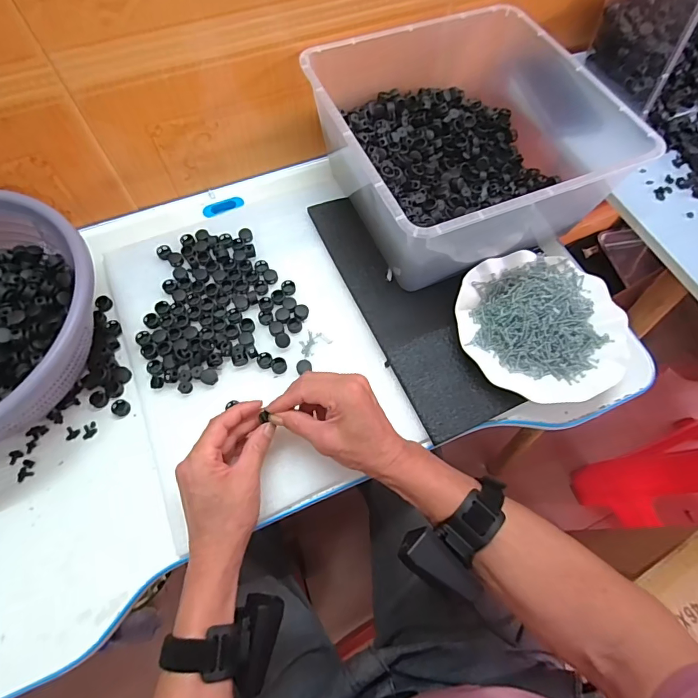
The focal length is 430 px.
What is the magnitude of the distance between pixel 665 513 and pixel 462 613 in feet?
2.905

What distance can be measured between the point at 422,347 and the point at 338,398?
150 millimetres

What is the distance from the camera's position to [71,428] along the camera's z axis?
465 mm

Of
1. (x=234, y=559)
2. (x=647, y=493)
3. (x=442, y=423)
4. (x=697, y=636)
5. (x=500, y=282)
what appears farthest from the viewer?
(x=647, y=493)

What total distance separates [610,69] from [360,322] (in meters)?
0.510

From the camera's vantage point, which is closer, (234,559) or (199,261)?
(234,559)

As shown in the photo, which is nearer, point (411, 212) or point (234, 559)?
point (234, 559)

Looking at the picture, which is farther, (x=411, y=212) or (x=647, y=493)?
(x=647, y=493)

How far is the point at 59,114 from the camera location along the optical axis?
0.453 meters

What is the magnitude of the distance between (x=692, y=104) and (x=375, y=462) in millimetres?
665

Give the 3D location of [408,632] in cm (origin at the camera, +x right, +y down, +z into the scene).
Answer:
(7.1, 33.7, 52.5)

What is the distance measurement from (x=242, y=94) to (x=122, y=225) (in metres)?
0.235

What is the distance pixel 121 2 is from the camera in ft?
1.295

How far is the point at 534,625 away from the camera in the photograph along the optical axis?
352 millimetres

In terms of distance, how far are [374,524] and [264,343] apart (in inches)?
11.21

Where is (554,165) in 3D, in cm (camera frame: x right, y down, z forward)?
(26.9, -24.0, 55.5)

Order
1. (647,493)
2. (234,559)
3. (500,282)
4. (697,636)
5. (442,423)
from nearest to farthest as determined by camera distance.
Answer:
(234,559) < (442,423) < (500,282) < (697,636) < (647,493)

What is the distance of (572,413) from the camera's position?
47.5 cm

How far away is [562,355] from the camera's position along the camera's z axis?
459 mm

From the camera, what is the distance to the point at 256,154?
59.1 centimetres

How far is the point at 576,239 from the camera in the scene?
139.9cm

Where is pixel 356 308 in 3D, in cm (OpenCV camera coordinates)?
(1.0, -4.9, 51.6)

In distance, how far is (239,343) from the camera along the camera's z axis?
1.596 feet
